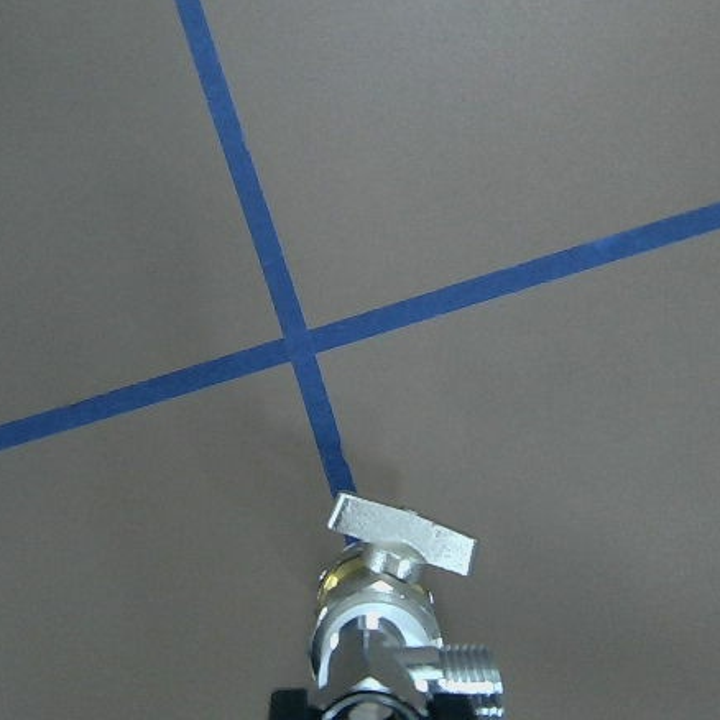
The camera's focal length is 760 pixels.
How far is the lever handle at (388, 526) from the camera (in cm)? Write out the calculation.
Actual span ≈ 4.8 cm
Endpoints: (334, 508), (473, 556)
Apparent span = √((473 − 334)² + (556 − 508)²) = 147 px
Distance from the camera = focal length × actual span / apparent span = 760 × 4.8 / 147 = 24.8 cm
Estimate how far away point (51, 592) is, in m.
0.31
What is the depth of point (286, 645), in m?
0.30
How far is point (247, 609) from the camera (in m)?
0.31
